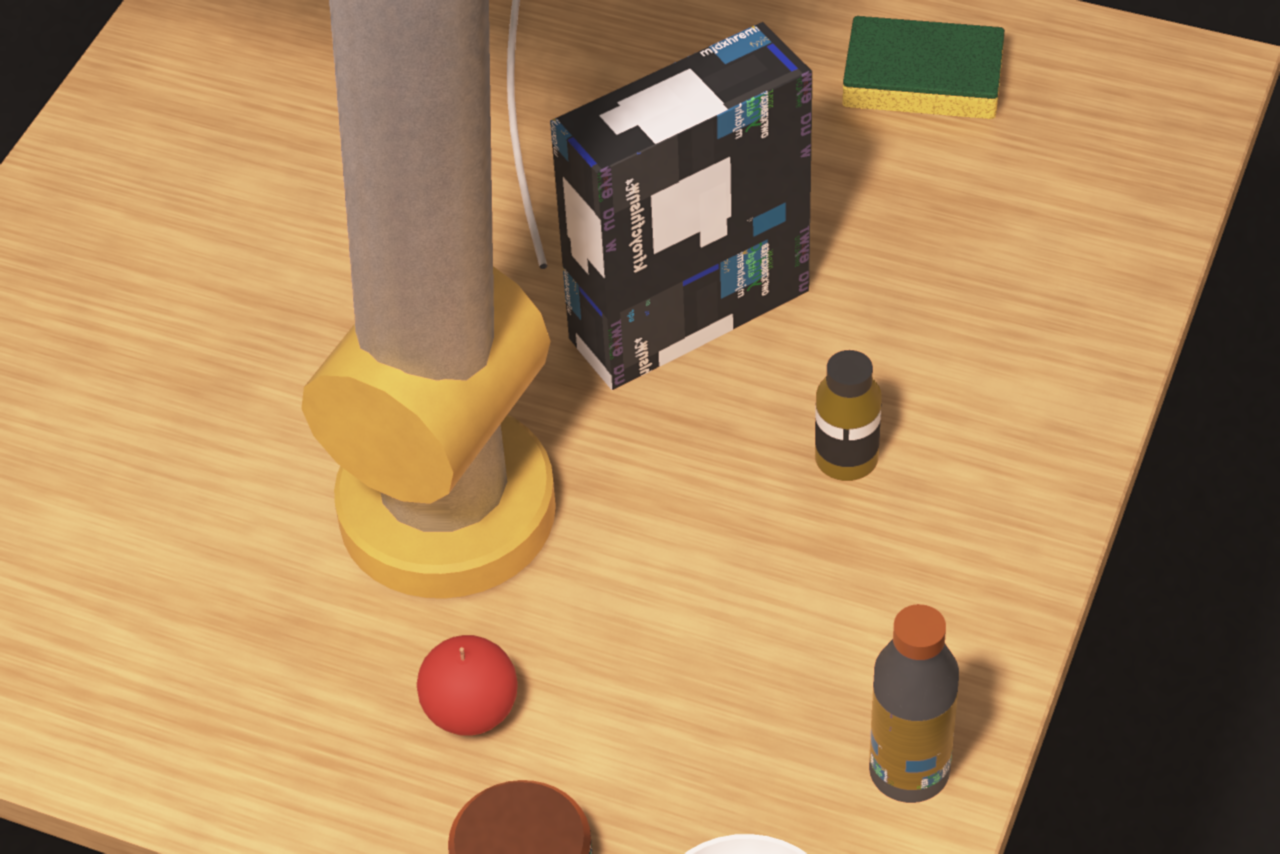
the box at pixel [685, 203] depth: 1.78m
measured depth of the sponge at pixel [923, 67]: 2.03m
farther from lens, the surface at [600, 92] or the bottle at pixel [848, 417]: the surface at [600, 92]
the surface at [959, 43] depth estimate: 2.05m
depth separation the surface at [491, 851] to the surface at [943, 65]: 0.42m
